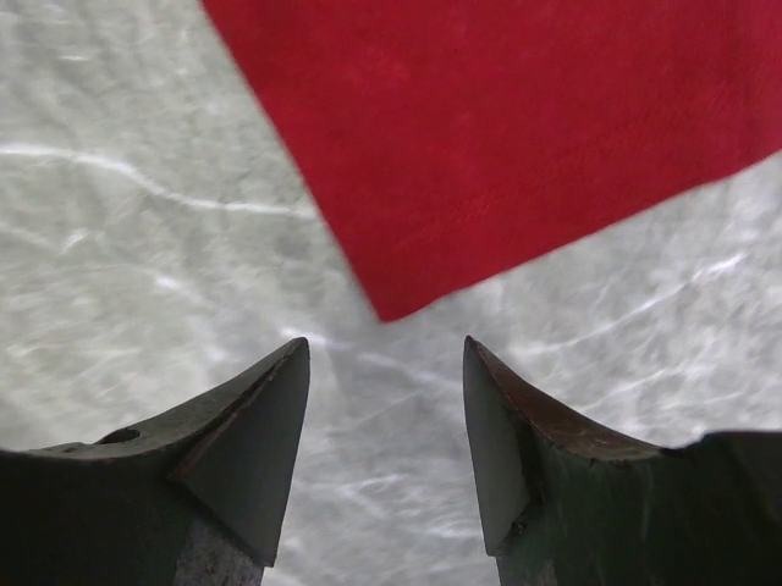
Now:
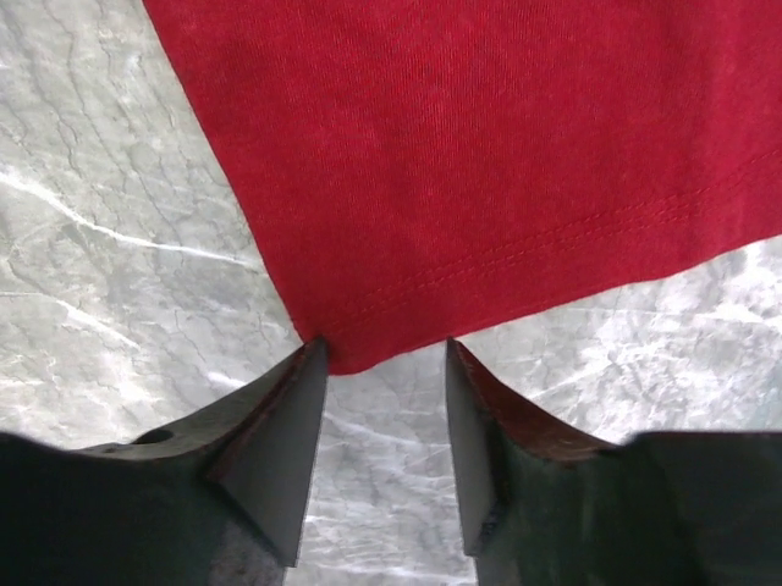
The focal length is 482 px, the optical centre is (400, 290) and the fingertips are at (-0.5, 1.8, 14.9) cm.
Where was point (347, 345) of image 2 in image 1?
[400, 288]
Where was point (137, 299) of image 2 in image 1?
[211, 261]
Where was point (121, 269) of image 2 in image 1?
[195, 232]
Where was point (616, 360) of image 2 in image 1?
[691, 280]
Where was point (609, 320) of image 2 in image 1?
[675, 234]
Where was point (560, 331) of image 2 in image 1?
[622, 252]
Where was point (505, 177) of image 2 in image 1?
[539, 90]
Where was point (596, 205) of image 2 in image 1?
[640, 105]
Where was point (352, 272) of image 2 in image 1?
[399, 208]
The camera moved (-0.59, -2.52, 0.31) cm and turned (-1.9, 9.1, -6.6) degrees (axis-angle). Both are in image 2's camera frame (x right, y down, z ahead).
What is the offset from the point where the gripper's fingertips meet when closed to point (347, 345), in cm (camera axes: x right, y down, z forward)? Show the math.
Same point in image 1: (400, 288)
Lens distortion: small
With the camera's turn undone = (400, 288) rotated by (1.9, -9.1, 6.6) degrees = (324, 267)
Disparity in y = 267 - 345 = -78 px
Pixels from centre = 267 - 290 = -23 px
Depth = (focal length · move down - pixels from centre · move ahead) / disparity = (482 · (-2.52) - (-23) · 0.31) / (-78) = (-1214.64 - (-7.13)) / (-78) = -1207.51 / (-78) = 15.5 cm
Right of the camera = (x - centre x) · depth / focal length = (347 - 400) · 15.5 / 482 = -1.7 cm
Down from the camera = (y - centre y) · depth / focal length = (345 - 290) · 15.5 / 482 = 1.8 cm
Offset = (right, down, depth) - fingertips = (-1.7, 1.8, 15.5) - (-0.5, 1.8, 14.9) = (-1.2, 0.0, 0.6) cm
Would the fingertips close on that exact spot? yes
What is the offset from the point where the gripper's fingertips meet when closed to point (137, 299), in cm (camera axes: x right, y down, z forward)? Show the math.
Same point in image 1: (211, 261)
Lens distortion: small
With the camera's turn undone = (211, 261) rotated by (1.9, -9.1, 6.6) degrees = (121, 214)
Disparity in y = 214 - 299 = -85 px
Pixels from centre = 214 - 290 = -76 px
Depth = (focal length · move down - pixels from centre · move ahead) / disparity = (482 · (-2.52) - (-76) · 0.31) / (-85) = (-1214.64 - (-23.56)) / (-85) = -1191.08 / (-85) = 14.0 cm
Right of the camera = (x - centre x) · depth / focal length = (137 - 400) · 14.0 / 482 = -7.6 cm
Down from the camera = (y - centre y) · depth / focal length = (299 - 290) · 14.0 / 482 = 0.3 cm
Offset = (right, down, depth) - fingertips = (-7.6, 0.3, 14.0) - (-0.5, 1.8, 14.9) = (-7.1, -1.5, -0.9) cm
Would the fingertips close on that exact spot? no
